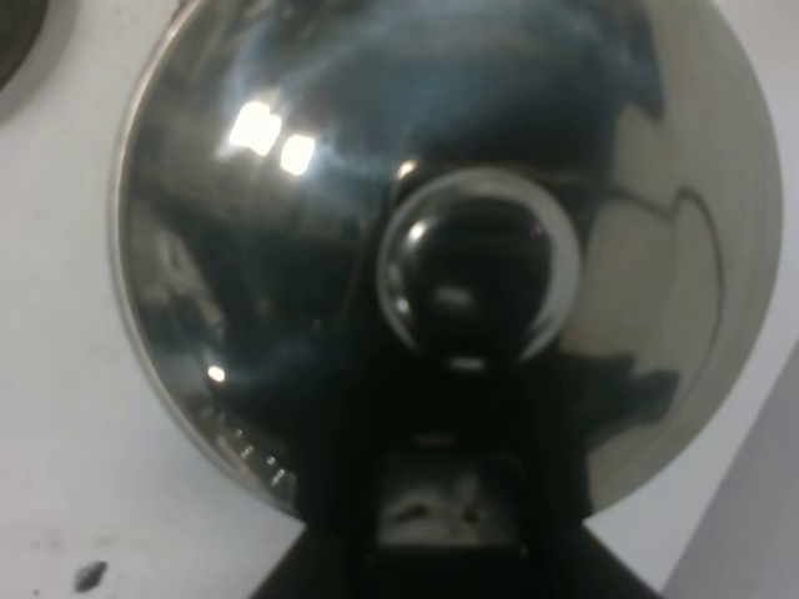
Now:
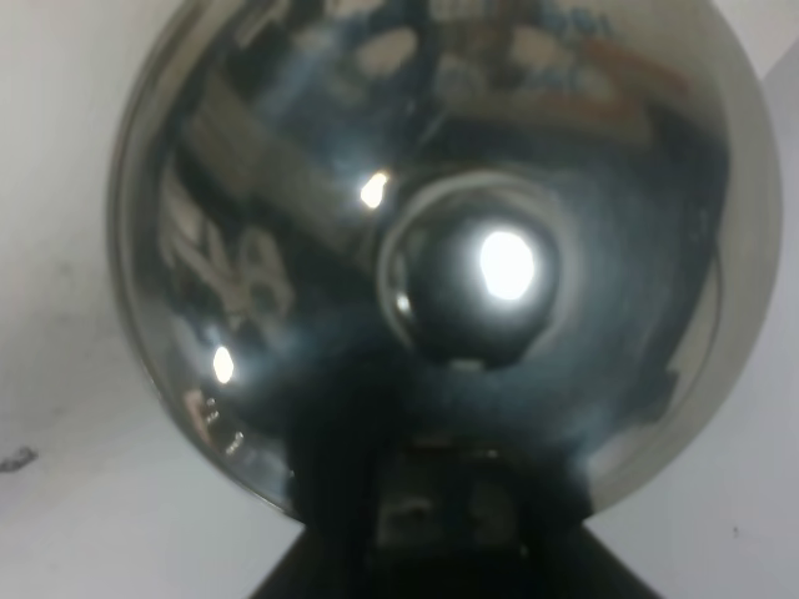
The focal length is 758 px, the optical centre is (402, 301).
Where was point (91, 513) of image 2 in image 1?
out of view
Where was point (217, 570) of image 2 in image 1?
out of view
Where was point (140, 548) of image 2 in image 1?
out of view
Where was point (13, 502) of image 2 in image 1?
out of view
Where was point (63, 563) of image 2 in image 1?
out of view
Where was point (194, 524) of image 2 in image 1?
out of view
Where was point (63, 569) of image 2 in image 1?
out of view
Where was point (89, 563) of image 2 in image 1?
out of view
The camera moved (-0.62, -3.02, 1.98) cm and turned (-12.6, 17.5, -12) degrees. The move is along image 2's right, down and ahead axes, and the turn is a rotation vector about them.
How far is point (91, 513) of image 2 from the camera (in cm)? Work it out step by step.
Same point in image 1: out of view, so can't triangulate
Estimated depth ≈ 28.9 cm
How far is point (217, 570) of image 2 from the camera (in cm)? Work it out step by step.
Same point in image 1: out of view, so can't triangulate
Estimated depth ≈ 36.9 cm
